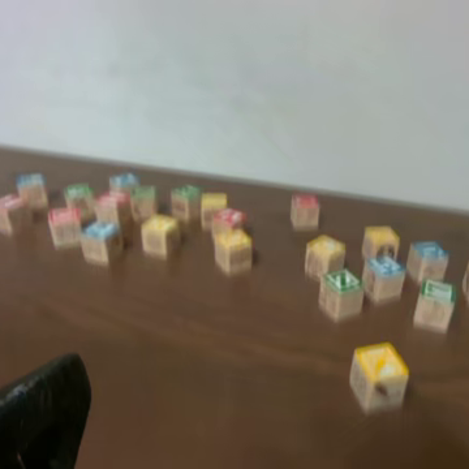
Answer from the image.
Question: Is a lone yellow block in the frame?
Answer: Yes

